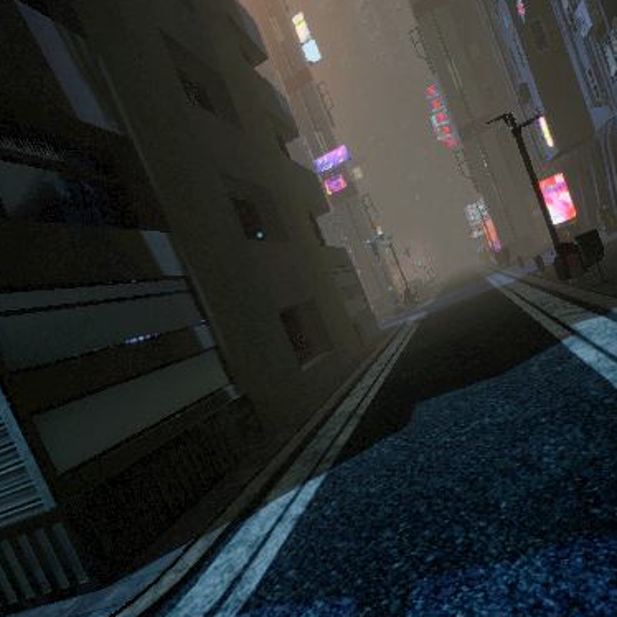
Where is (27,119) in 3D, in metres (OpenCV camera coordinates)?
(-3.40, -2.22, 6.79)

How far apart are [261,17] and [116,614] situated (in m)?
45.9

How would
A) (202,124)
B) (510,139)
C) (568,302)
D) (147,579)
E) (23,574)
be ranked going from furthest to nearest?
(510,139)
(202,124)
(568,302)
(23,574)
(147,579)

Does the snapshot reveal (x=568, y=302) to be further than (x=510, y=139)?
No

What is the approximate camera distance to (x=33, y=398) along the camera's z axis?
15.4ft

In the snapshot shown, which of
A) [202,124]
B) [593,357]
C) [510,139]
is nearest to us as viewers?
[593,357]

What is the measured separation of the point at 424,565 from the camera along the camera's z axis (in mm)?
2795

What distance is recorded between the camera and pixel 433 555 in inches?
113

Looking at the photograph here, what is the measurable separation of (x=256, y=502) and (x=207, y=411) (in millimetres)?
2080

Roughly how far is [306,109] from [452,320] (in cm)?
3232

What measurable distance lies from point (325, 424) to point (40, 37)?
6367 millimetres

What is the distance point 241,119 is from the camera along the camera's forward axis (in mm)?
14320

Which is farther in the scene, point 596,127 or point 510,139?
point 510,139

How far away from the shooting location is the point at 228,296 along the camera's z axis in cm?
927

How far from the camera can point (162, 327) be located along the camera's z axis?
712 cm

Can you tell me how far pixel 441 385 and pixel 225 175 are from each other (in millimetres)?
7022

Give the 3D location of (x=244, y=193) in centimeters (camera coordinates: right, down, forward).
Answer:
(-158, -277, 1373)

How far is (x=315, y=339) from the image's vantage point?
14.1m

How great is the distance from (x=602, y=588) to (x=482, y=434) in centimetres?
247

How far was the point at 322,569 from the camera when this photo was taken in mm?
3218

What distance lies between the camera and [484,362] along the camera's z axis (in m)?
7.48

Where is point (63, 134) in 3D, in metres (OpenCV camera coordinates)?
(-3.27, -2.26, 7.46)

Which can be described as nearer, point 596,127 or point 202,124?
point 202,124
